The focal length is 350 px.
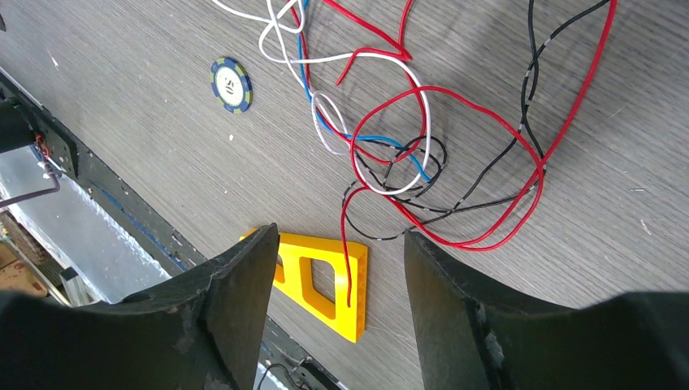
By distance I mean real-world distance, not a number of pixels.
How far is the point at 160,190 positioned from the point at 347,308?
0.856ft

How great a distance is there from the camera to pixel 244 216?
32.7cm

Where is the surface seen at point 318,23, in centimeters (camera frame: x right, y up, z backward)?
(-1.6, 9.7, -19.6)

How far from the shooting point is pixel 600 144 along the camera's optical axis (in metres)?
0.150

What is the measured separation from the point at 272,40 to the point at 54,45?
31.5 cm

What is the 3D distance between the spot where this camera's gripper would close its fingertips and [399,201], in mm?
75

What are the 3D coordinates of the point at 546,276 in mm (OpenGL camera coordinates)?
(110, -44, -192)

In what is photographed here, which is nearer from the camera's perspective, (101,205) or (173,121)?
(173,121)

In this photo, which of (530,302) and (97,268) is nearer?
(530,302)

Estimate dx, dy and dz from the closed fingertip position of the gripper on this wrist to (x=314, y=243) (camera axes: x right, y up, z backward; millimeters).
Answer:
(-22, -20, -125)

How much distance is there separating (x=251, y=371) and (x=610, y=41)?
0.580 ft

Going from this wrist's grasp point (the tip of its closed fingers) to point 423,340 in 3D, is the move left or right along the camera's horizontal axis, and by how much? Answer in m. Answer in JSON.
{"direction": "right", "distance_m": 0.028}

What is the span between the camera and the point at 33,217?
79.3cm

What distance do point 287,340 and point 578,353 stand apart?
394mm

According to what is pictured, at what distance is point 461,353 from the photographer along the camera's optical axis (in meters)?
0.076

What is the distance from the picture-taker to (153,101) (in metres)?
0.320

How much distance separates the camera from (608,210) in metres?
0.161

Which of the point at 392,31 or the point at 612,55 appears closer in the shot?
the point at 612,55

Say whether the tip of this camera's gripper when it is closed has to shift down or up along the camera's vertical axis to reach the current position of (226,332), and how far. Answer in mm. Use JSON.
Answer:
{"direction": "down", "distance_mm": 17}

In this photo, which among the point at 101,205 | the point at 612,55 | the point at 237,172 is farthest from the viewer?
the point at 101,205

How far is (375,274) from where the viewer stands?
26.6cm

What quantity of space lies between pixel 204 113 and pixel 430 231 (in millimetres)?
204

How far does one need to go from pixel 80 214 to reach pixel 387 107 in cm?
62.2

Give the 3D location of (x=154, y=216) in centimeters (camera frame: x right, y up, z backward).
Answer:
(-24.0, -2.5, -43.7)

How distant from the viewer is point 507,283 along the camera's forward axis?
208 mm

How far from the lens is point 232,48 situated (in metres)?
0.239

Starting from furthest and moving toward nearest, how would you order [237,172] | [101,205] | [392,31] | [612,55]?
[101,205] → [237,172] → [392,31] → [612,55]
